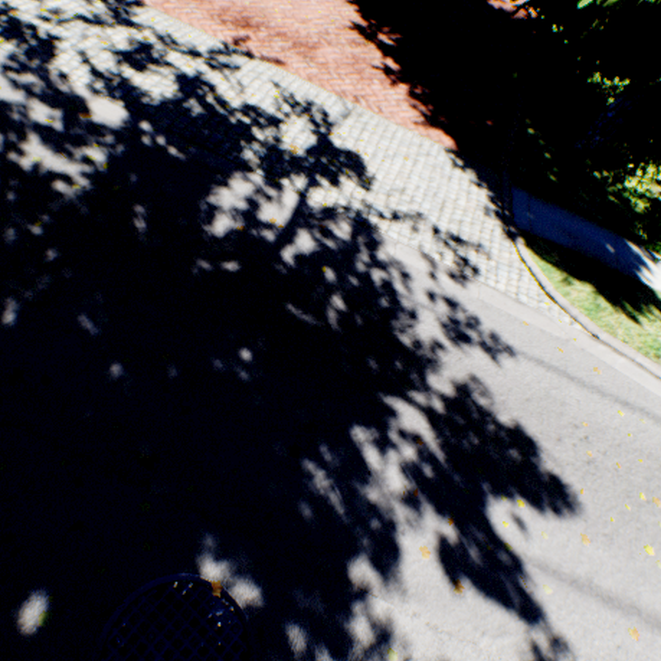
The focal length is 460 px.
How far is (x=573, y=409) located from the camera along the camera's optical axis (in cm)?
608

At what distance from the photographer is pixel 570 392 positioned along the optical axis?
6.26 metres

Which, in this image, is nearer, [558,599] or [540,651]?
[540,651]

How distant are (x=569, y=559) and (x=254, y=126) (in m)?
7.19

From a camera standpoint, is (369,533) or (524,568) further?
(524,568)

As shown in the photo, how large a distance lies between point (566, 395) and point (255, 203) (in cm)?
484

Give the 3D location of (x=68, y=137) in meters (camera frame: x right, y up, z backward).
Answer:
(-3.51, 2.56, -6.02)

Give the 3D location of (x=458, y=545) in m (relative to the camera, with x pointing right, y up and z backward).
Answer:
(1.22, -2.08, -4.44)

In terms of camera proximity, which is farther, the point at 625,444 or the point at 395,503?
the point at 625,444

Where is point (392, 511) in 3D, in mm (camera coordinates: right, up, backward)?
(582, -1762, -4411)

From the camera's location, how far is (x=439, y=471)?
4865mm

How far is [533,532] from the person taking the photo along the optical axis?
15.8ft

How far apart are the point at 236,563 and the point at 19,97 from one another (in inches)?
264

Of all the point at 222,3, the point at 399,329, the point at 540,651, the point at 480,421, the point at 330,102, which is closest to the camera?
the point at 540,651

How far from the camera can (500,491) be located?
16.3 ft

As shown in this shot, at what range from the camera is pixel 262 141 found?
7.33m

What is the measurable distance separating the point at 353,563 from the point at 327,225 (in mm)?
4448

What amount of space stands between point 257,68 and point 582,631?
957 cm

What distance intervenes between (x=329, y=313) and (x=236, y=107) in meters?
4.22

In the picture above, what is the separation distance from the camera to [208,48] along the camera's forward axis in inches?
340

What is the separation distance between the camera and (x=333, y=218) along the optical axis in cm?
680

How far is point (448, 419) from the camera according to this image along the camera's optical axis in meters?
5.31

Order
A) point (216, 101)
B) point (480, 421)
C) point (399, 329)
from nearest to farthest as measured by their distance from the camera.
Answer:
point (480, 421) < point (399, 329) < point (216, 101)
